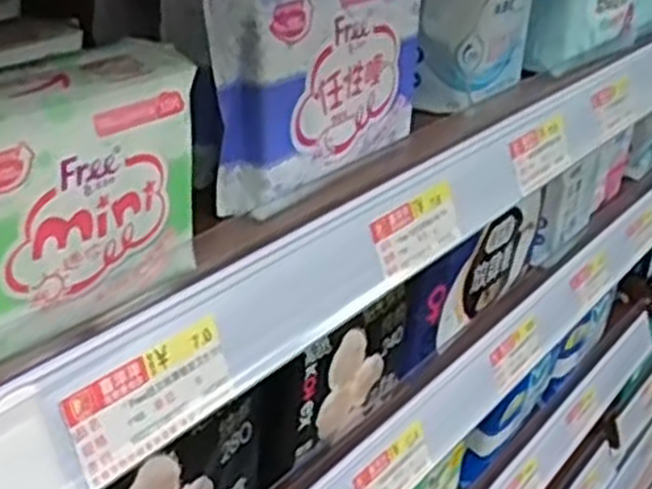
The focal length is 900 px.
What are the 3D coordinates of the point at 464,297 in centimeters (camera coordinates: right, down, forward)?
(8.1, 3.1, 53.2)

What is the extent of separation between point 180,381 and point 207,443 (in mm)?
73

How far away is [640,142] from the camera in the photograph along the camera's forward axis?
79.9 centimetres

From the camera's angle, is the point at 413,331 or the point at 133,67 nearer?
the point at 133,67

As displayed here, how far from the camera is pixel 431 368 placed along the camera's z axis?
525mm

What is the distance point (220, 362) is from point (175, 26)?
12.5 cm

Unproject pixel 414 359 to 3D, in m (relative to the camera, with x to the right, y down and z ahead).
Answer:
(0.049, 0.064, 0.500)

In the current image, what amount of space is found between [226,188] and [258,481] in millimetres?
144

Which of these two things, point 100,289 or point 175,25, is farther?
point 175,25

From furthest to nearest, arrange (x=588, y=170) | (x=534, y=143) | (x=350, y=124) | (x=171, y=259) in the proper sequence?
(x=588, y=170) > (x=534, y=143) > (x=350, y=124) > (x=171, y=259)

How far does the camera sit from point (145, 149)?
0.260 meters

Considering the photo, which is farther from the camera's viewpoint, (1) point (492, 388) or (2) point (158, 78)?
(1) point (492, 388)

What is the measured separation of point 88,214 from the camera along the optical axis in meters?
0.250

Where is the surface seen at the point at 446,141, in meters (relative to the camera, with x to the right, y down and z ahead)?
(0.063, -0.054, 0.476)

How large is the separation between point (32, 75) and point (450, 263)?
0.971 feet

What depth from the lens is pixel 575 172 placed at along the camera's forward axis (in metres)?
0.638

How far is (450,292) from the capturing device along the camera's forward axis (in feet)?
1.675

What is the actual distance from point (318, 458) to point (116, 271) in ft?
0.666

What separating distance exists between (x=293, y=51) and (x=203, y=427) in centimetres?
14.8

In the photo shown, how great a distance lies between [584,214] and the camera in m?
0.679

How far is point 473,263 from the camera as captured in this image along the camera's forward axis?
0.527 metres

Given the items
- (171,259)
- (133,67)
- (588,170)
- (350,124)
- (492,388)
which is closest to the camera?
(133,67)

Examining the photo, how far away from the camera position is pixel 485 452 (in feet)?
2.257
